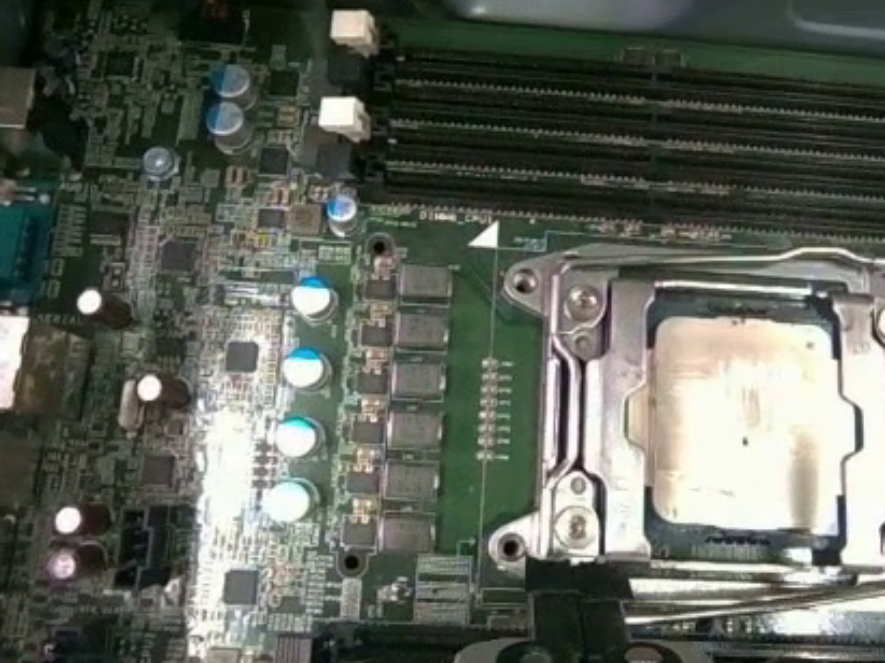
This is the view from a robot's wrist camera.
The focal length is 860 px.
What's the range from the camera to the board at [227, 287]? Reply in plain English. Answer: Estimated at 7.3in.
width of the cpu at [741, 416]? Reply in plain English. Answer: I'd estimate 1.8in.
What's the depth to the socket at [580, 395]? Reply in plain English. Answer: It's 7.2in away.
Let me check the distance from the board at [227, 287] to the socket at [580, 395]. Reply in plain English. Answer: The distance is about 3.1in.
